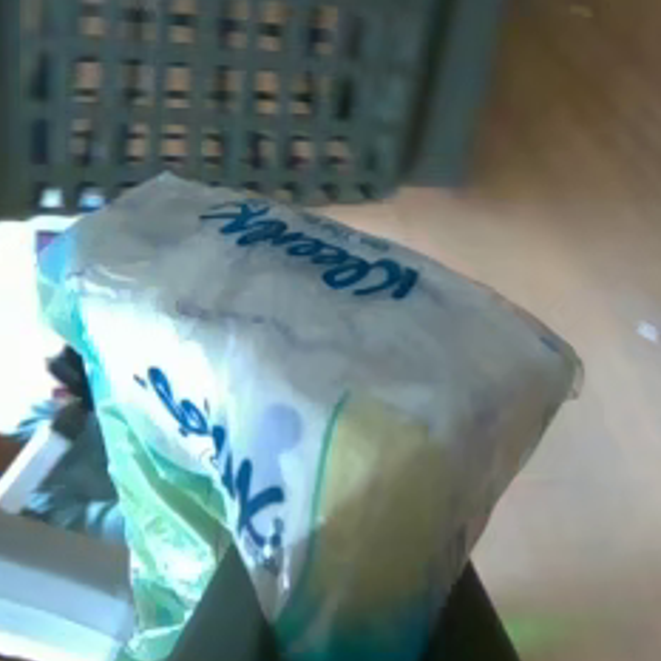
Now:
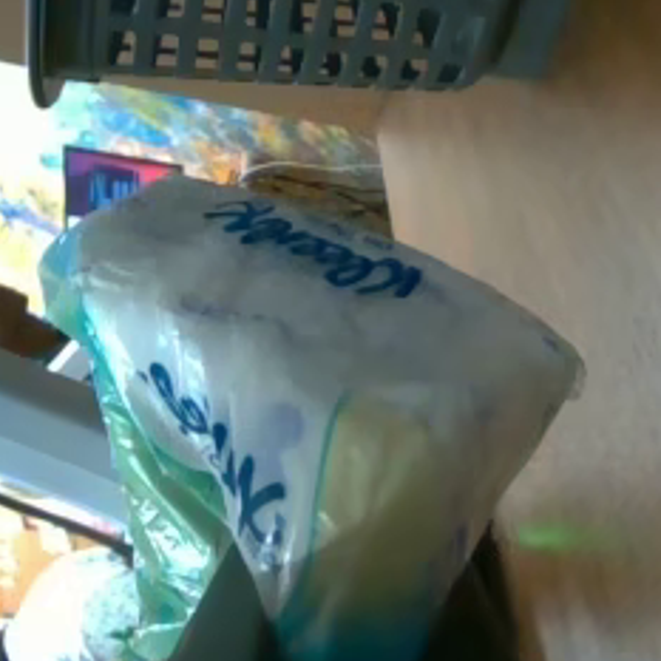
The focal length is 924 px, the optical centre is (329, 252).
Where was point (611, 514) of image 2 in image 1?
[535, 626]
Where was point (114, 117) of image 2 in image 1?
hidden
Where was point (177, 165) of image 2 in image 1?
hidden
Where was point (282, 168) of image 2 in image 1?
hidden
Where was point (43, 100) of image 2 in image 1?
out of view
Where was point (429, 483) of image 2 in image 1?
on the gripper
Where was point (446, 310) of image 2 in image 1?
on the gripper
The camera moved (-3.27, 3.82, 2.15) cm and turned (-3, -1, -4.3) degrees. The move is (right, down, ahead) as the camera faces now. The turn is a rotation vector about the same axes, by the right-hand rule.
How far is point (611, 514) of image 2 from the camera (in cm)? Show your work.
In image 1: (535, 626)
Lens distortion: small
With the camera's turn undone = (535, 626) rotated by (3, 1, 4.3) degrees = (521, 587)
Shift in x = 521 - 611 = -90 px
Pixels from centre = 521 - 329 = 192 px
Depth = (focal length * move right - pixels from centre * move ahead) / shift = (924 * (-3.27) - 192 * 2.15) / (-90) = (-3021.48 - 412.8) / (-90) = -3434.28 / (-90) = 38.2 cm
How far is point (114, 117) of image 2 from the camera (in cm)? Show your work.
In image 1: hidden, so can't triangulate
Depth by eye ~ 268.7 cm
